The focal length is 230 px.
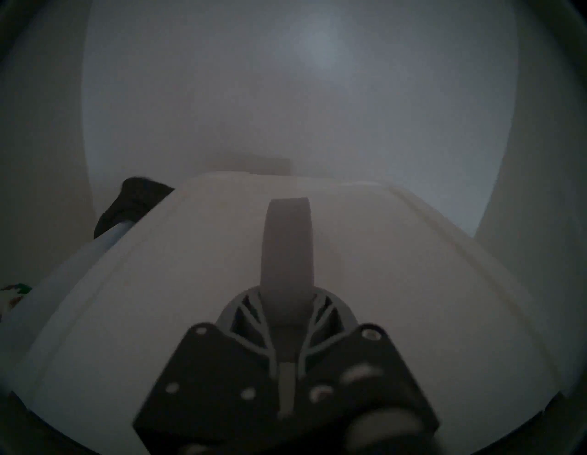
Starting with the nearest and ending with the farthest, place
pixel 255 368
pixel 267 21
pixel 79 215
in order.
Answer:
pixel 255 368 → pixel 267 21 → pixel 79 215

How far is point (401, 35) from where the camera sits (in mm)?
343

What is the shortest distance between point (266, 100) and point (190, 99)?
14.6 cm

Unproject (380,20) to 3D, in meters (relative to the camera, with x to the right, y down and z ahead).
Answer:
(0.163, -0.370, 0.335)

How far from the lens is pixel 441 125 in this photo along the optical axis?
40.8 cm

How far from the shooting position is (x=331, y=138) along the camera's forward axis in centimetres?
42.8

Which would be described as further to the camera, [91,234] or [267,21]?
[91,234]

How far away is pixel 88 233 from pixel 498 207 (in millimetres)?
981

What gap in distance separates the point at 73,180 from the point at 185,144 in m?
0.28

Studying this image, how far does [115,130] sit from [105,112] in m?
0.05

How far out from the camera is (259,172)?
1.502ft

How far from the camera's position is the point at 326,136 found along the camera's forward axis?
0.43 m

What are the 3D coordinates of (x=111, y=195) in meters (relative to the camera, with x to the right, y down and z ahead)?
(-0.427, -0.070, 0.484)

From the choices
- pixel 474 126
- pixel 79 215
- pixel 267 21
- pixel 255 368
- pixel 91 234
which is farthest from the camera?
pixel 91 234

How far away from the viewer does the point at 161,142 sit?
1.424 ft

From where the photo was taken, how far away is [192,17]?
333 mm

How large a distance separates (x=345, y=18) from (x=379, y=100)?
16.0 centimetres

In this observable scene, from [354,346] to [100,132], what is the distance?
0.61 m

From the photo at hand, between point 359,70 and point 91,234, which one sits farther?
point 91,234

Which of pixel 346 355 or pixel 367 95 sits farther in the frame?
pixel 367 95

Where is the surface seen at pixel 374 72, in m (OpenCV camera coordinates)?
(0.155, -0.280, 0.375)

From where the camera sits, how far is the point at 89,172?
0.46 m

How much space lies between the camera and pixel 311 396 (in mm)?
52
